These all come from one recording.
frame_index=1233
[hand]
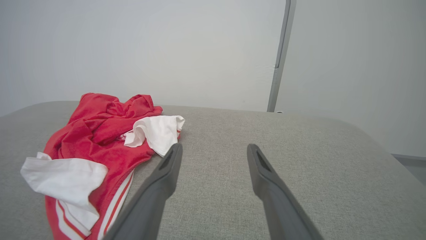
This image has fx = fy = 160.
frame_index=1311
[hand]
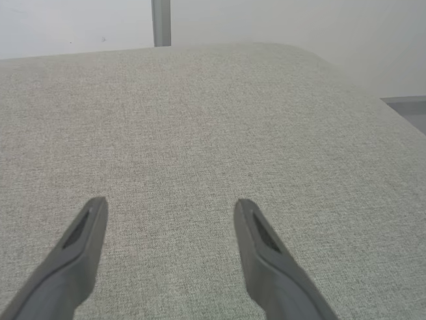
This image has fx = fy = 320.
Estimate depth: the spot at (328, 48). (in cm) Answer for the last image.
The camera is 80 centimetres from the spot at (328, 48).

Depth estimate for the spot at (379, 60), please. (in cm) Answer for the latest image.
About 86 centimetres.

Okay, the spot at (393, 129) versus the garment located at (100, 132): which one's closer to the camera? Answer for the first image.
The garment located at (100, 132) sits closer.

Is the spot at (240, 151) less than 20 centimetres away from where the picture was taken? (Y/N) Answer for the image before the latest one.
N

